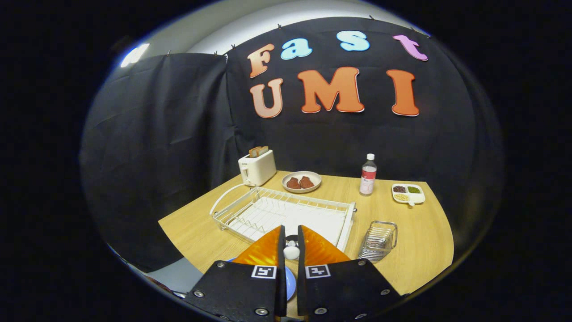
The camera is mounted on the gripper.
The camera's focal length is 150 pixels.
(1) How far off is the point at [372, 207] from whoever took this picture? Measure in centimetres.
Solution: about 45.6 centimetres
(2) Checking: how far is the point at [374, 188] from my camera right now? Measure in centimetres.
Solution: about 58.0 centimetres
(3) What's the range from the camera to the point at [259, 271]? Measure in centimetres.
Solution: about 6.0 centimetres
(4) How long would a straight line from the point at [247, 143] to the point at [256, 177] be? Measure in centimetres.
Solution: about 52.2 centimetres
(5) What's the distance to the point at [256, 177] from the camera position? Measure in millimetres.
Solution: about 693 millimetres
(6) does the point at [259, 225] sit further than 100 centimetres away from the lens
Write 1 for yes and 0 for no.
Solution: 0
